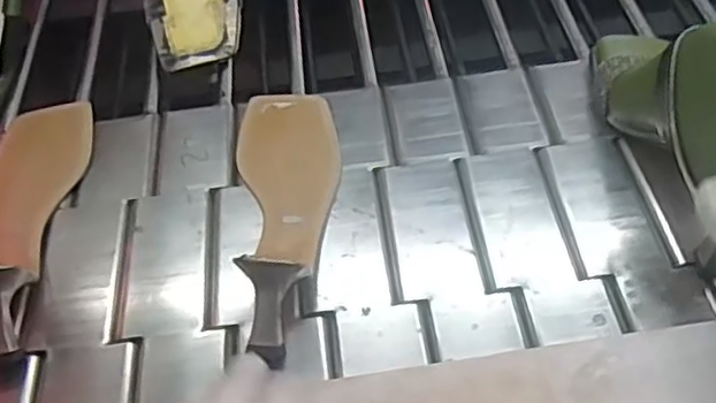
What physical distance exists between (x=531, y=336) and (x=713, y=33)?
0.219 metres

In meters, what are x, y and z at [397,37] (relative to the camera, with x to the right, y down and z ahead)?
(0.054, -0.225, 1.025)

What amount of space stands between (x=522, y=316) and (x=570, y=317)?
31mm

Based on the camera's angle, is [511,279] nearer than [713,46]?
No

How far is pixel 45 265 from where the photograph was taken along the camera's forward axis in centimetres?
53.5

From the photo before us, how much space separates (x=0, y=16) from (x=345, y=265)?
40.2cm

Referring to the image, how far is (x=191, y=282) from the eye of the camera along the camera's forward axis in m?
0.526

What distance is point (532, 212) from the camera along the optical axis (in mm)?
548

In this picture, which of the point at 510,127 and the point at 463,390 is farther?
the point at 510,127

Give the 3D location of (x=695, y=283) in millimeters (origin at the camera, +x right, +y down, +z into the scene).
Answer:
(223, 54, 494)

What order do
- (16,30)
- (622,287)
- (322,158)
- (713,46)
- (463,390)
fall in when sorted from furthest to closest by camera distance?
(16,30) → (322,158) → (622,287) → (713,46) → (463,390)

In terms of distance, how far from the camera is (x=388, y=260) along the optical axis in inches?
20.79

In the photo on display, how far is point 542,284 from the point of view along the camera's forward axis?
0.505 meters

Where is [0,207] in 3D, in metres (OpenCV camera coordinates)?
(-0.271, 0.005, 0.568)

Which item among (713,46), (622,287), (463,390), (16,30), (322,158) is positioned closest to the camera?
(463,390)

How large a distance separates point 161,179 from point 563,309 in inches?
12.59

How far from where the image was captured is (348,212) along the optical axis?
0.556 m

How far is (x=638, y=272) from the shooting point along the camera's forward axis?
0.508 m

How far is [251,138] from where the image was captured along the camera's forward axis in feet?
1.987

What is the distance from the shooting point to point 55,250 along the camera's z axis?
54.4 cm

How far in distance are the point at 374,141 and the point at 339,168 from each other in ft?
0.135

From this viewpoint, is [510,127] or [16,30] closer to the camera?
[510,127]

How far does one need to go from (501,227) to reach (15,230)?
359 mm
